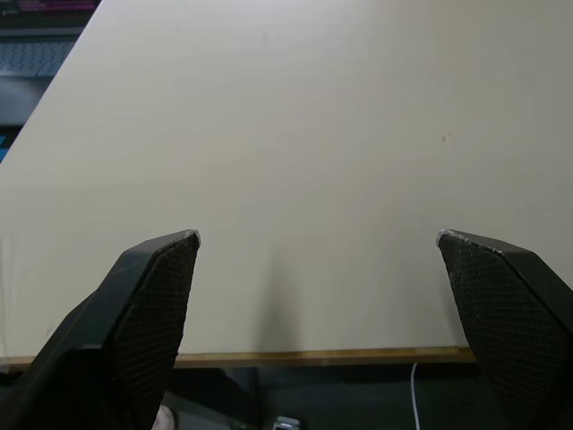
Input: depth from camera for point (401, 329)
A) 0.064 m B) 0.262 m C) 0.129 m
Output: C)
Input: Tell me which of point (503, 395) and point (341, 229) sits nearer to the lens.
A) point (341, 229) B) point (503, 395)
Output: B)
Input: What's the distance to point (163, 330) from the camera position?
A) 0.074 m B) 0.047 m
Output: A)
Input: does point (530, 298) sit closer to the lens than point (323, 265) does
A) Yes B) No
Output: A)
Input: Range to point (279, 332)?
A) 0.089 m B) 0.137 m
Output: B)
